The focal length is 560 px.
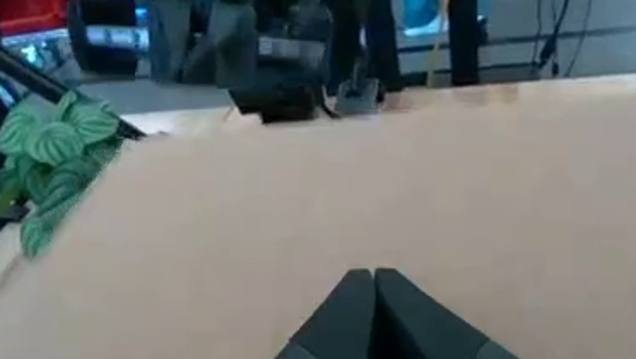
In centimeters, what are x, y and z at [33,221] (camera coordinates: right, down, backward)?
(-27.0, 4.0, -52.8)

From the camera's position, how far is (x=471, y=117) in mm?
183

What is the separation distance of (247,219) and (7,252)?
1.879 feet

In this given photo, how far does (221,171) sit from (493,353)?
0.126 m

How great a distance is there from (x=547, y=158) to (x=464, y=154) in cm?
2.4

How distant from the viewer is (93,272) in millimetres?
156

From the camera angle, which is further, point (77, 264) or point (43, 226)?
point (43, 226)

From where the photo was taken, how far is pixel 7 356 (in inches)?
5.36

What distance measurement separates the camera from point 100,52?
38.8 cm

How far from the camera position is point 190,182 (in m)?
0.181

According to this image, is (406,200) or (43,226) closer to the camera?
(406,200)

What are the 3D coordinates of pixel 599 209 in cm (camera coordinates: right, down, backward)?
(7.3, 0.8, -14.3)

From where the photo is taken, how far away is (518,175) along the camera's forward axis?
0.158m

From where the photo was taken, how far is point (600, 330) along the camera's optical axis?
11.6 centimetres

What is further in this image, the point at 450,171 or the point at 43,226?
the point at 43,226

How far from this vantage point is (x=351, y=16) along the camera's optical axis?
0.671 m

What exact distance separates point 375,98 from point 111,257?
0.540 metres

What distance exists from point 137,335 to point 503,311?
87 millimetres

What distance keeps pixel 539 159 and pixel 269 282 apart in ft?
0.282

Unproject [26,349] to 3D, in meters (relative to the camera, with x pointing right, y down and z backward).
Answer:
(-0.073, 0.043, -0.137)

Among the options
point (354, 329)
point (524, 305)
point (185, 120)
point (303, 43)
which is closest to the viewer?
point (354, 329)

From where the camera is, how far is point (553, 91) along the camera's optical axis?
63.7 centimetres

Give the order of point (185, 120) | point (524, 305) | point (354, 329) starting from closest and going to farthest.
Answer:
point (354, 329) → point (524, 305) → point (185, 120)
